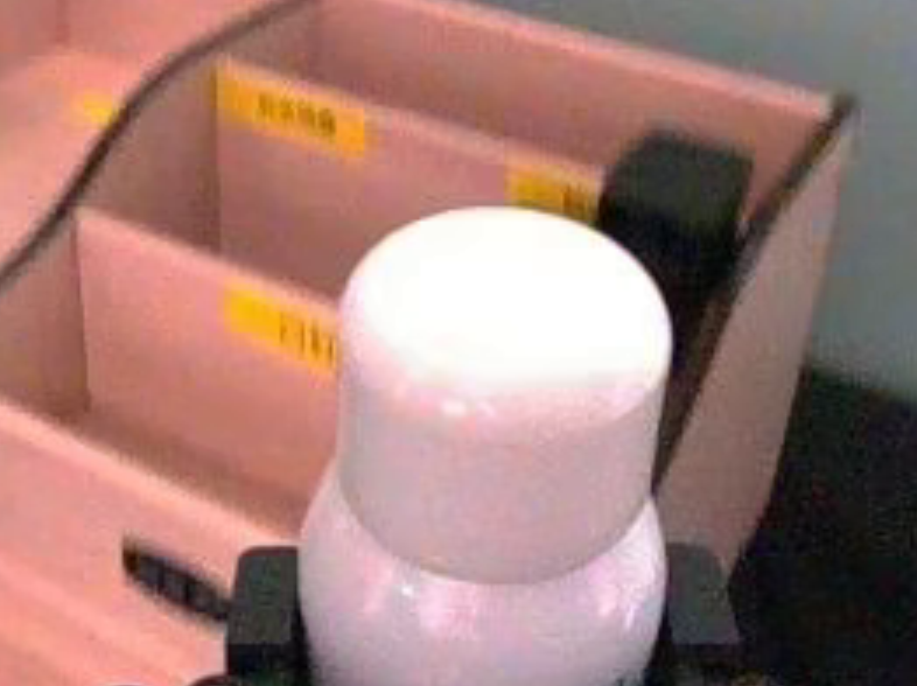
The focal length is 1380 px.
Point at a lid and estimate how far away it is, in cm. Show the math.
Location: (502, 330)
Endpoints: (499, 579), (508, 209)
Size in pixels = √((508 − 499)² + (579 − 209)²) = 370 px
Real size ≈ 3.7 cm
Distance from the camera = focal length × real size ÷ size in pixels = 1380 × 3.7 ÷ 370 = 13.8 cm
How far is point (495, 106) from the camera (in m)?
0.408
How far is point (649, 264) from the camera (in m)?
0.293
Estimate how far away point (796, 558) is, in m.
0.398
